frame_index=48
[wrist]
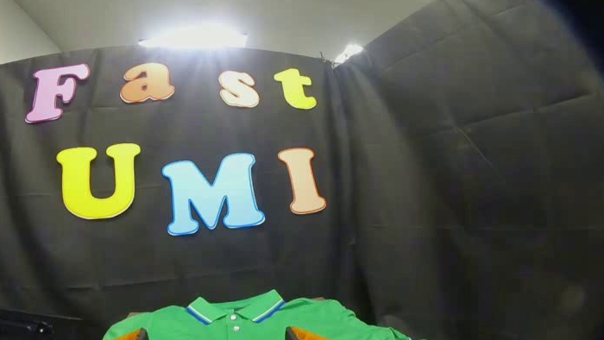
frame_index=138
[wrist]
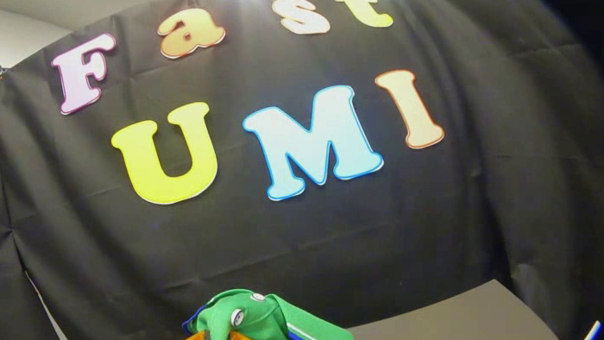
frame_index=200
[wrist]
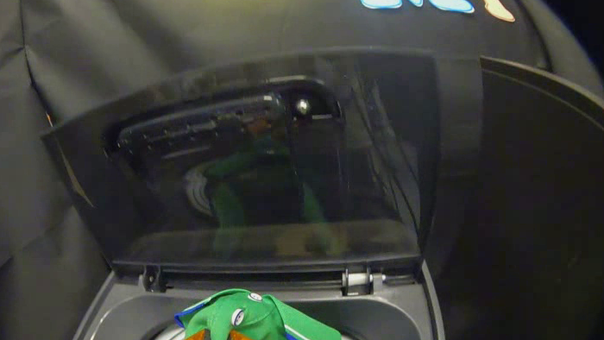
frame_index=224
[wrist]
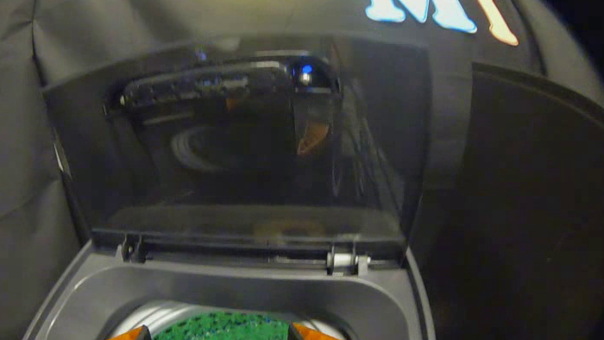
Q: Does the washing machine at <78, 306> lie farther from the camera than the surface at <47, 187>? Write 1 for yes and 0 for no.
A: 0
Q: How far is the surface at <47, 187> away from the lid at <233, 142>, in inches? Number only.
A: 22.5
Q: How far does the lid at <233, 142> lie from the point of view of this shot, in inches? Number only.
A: 9.1
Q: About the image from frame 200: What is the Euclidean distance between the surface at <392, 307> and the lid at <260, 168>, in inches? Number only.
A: 7.3
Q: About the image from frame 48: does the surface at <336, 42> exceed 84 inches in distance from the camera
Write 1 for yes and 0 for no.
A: 1
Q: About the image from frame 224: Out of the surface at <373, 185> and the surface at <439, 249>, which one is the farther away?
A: surface at <439, 249>
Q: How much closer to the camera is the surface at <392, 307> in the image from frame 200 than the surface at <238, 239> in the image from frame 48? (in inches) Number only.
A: 28.4
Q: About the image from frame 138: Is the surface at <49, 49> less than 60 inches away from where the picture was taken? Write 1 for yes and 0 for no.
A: 1
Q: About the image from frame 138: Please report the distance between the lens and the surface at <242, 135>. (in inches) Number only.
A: 32.3
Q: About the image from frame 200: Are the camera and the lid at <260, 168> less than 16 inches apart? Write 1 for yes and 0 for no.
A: 1
